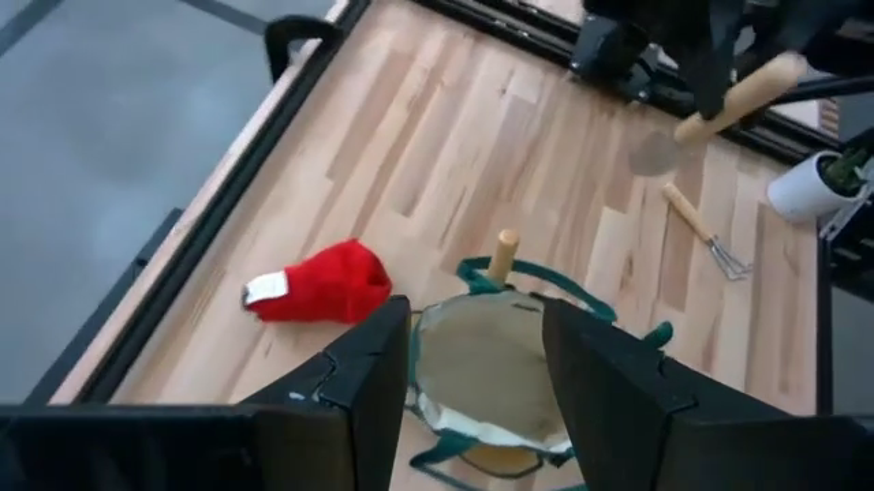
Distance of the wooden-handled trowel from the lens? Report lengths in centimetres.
23.0
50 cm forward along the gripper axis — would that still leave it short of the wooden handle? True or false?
false
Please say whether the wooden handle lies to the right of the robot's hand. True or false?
true
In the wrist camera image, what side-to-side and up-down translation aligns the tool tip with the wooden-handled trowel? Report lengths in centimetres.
right 14.7, up 5.4
